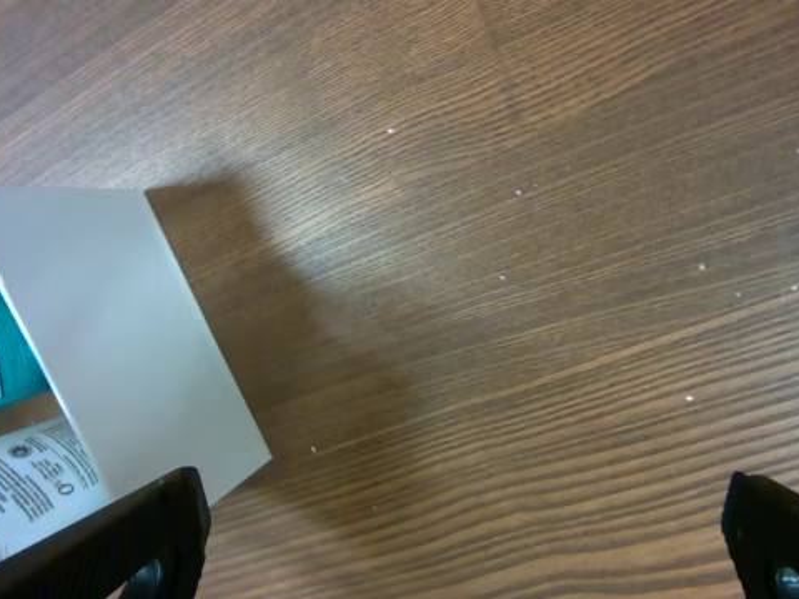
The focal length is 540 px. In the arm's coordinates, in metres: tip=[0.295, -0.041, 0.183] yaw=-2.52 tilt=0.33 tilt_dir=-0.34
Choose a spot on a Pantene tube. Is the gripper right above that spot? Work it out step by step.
Pantene tube: at (27, 488)
Going straight down, the gripper lands at: (551, 306)
Offset right in the picture ≈ -0.210 m
Offset up in the picture ≈ -0.068 m
Picture right, in the arm's axes = (cos(yaw), sin(yaw)) = (cos(-2.52), sin(-2.52)) = (-0.813, -0.582)
Picture up, in the arm's axes = (-sin(yaw), cos(yaw)) = (0.582, -0.813)
Move = offset right × picture right + offset up × picture up = -0.210 × (-0.813, -0.582) + (-0.068) × (0.582, -0.813) = (0.131, 0.178) m
Target = tip + move = (0.295, -0.041) + (0.131, 0.178) = (0.426, 0.137) m
Length of the move = √(0.131² + 0.178²) = 0.221 m
Lined up (within 0.02 m)? 0.221 ≥ 0.02, so no
